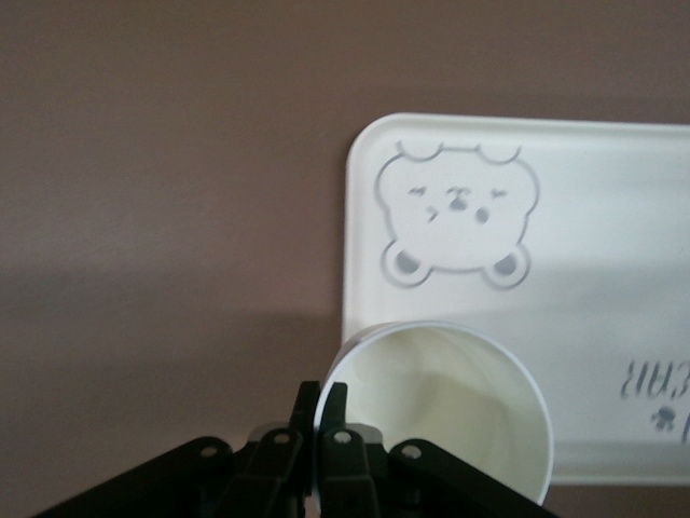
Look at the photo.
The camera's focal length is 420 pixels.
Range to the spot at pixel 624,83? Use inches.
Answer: Roughly 10.5 inches.
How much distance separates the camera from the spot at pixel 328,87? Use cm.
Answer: The depth is 26.0 centimeters.
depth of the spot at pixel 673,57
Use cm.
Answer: The spot at pixel 673,57 sits about 26.9 centimeters away.
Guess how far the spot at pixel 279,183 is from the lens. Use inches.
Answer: Estimated at 10.2 inches.
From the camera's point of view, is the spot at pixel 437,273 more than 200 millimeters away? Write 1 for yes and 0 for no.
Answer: 1
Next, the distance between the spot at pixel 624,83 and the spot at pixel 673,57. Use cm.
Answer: approx 3.6 centimeters
